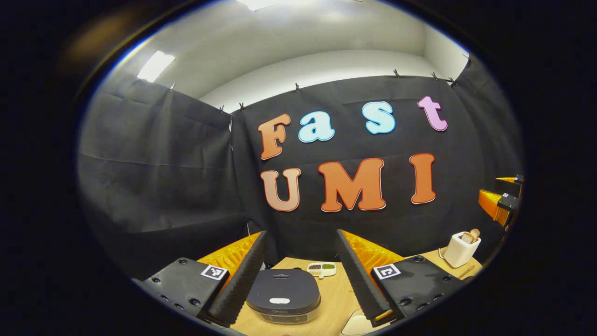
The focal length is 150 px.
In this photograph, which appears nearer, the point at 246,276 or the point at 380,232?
the point at 246,276

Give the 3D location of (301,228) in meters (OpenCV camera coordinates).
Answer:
(0.014, 0.401, 0.848)

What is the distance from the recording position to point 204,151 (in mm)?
915

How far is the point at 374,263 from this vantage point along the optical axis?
0.077m

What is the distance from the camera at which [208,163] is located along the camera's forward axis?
3.034 ft

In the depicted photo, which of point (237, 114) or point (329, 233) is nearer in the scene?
point (329, 233)

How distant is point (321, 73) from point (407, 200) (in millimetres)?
2233

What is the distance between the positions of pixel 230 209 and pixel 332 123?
3.206 feet

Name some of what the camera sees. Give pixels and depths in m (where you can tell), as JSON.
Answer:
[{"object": "white chopstick holder", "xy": [461, 249]}, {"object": "wooden spoon", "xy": [474, 232]}, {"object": "small divided dish", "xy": [322, 269], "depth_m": 0.635}, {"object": "dark grey rice cooker", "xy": [283, 295]}, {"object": "wooden table", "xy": [333, 298]}]

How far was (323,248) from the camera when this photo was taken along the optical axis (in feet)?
2.475

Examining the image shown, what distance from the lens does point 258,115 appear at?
1.150 metres

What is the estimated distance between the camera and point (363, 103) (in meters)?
0.777

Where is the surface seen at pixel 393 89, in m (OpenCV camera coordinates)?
(0.618, -0.599, 0.692)

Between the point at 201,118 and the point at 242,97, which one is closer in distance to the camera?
the point at 201,118

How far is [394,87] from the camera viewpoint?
690 mm

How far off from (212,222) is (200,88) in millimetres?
3251

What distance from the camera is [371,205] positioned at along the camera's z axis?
2.184ft

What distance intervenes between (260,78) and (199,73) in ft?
4.298
